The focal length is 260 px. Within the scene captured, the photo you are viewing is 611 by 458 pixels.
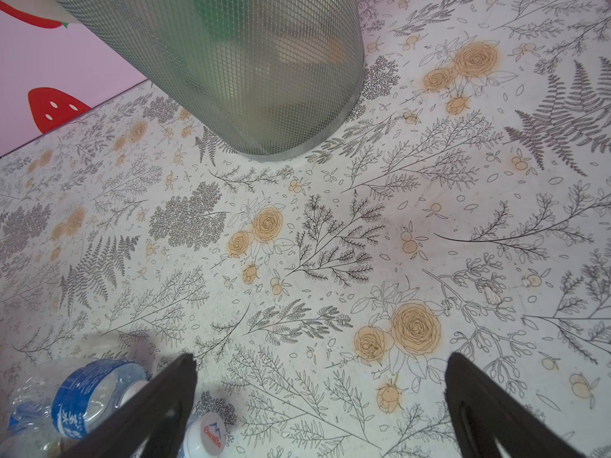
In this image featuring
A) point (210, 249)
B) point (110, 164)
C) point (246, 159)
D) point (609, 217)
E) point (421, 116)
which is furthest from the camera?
point (110, 164)

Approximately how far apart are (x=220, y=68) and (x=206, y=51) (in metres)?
0.015

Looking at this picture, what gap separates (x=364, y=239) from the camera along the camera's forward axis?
25.3 cm

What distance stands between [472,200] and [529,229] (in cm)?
4.7

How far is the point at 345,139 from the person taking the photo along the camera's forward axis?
0.297m

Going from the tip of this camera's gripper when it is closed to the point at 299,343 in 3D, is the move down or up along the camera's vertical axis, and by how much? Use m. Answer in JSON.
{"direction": "down", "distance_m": 0.053}

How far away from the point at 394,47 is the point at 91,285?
1.678 feet

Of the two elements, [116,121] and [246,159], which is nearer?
[246,159]

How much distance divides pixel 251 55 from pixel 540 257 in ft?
0.890

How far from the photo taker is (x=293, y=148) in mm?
298

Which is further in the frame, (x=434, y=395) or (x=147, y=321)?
(x=147, y=321)

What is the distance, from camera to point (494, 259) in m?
0.205

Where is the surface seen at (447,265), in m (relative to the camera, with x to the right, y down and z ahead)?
(0.125, 0.030, 0.218)

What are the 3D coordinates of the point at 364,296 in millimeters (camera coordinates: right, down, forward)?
(55, 58, 238)

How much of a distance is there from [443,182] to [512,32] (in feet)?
0.575

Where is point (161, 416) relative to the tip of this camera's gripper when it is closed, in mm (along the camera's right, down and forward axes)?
(-49, 3, -16)

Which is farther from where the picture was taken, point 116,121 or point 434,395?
point 116,121

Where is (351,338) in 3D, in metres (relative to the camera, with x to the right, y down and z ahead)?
(0.043, 0.092, 0.232)

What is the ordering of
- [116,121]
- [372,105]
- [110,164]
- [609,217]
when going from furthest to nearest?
[116,121] → [110,164] → [372,105] → [609,217]

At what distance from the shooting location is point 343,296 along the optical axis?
0.805ft

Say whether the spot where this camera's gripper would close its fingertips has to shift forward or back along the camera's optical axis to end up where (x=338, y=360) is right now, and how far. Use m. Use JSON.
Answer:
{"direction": "forward", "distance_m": 0.135}

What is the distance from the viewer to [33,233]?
49.0 centimetres

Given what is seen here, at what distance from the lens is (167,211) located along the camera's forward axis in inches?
14.70

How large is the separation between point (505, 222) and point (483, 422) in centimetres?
19.0

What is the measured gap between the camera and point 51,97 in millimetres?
561

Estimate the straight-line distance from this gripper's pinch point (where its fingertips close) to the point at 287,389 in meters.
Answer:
0.172

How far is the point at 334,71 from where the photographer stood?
0.245m
